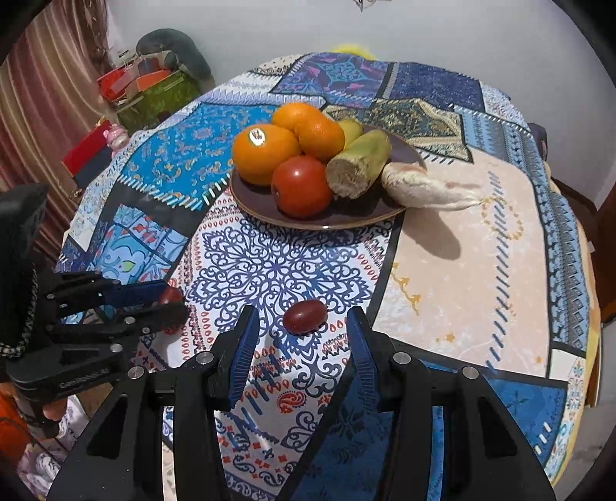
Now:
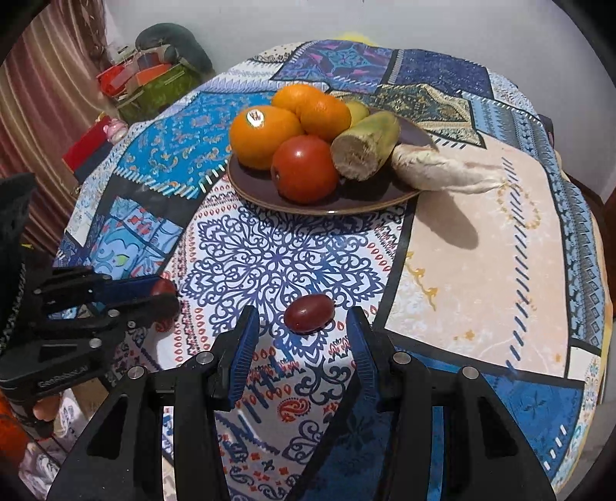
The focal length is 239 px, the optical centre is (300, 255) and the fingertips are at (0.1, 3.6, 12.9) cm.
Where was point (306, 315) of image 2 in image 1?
[303, 318]
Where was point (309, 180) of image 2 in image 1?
[305, 198]
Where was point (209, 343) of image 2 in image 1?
[213, 343]
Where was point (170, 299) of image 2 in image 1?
[181, 308]
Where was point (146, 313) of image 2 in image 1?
[157, 319]
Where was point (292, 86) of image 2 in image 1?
[290, 104]
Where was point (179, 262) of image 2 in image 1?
[185, 269]
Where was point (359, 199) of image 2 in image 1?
[350, 215]
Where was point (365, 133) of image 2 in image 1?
[356, 157]
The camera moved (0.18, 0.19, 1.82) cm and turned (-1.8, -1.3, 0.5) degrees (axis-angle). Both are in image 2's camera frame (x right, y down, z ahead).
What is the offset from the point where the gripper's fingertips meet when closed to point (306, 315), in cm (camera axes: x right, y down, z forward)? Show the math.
In image 1: (303, 318)
Lens distortion: small
Without the rotation = (303, 318) rotated by (1.8, 1.3, -0.5) degrees = (309, 310)
Parallax in y = 310 − 315 = -5 px, too small to triangulate
Depth ≈ 12.3 cm
Right of the camera = (x − centre x) × depth ÷ focal length = (306 − 300) × 12.3 ÷ 239 = 0.3 cm
Down from the camera = (y − centre y) × depth ÷ focal length = (315 − 255) × 12.3 ÷ 239 = 3.1 cm
Offset = (right, down, depth) − fingertips = (0.3, 3.1, 12.3) − (0.1, 3.6, 12.9) = (0.2, -0.5, -0.6) cm
Between the fingers? yes
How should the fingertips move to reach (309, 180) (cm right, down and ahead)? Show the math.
In image 1: (305, 198)
Lens distortion: too large to triangulate
Depth ≈ 14.4 cm
Right of the camera ≈ 0.5 cm
Down from the camera ≈ -4.7 cm
Offset = (right, down, depth) − fingertips = (0.5, -4.7, 14.4) − (0.1, 3.6, 12.9) = (0.4, -8.3, 1.5) cm
Between the fingers? no
